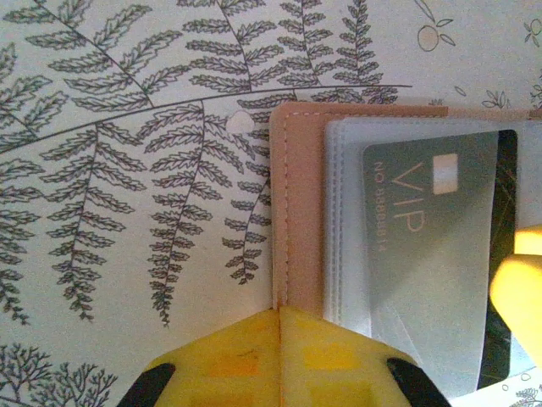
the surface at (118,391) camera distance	8.2 centimetres
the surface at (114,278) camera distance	7.8 centimetres
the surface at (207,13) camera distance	7.9 centimetres
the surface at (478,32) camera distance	11.1 centimetres
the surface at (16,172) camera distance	6.9 centimetres
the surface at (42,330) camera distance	7.4 centimetres
